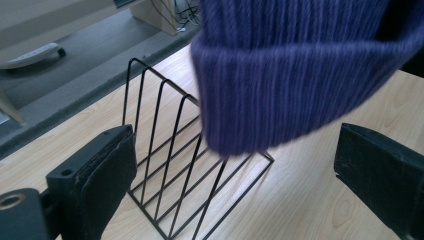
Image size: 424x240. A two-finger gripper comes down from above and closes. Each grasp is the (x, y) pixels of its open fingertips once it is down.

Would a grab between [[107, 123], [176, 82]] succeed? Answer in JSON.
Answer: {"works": true}

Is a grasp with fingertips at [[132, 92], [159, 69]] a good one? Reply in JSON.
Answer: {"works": true}

